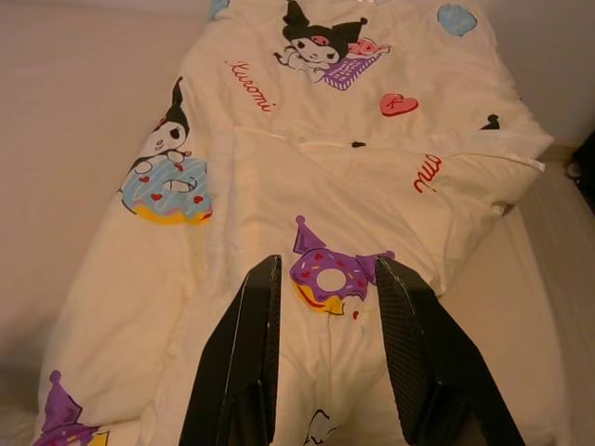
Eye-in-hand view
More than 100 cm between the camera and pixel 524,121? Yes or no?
No
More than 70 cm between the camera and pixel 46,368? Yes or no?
No
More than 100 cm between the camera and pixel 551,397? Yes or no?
No
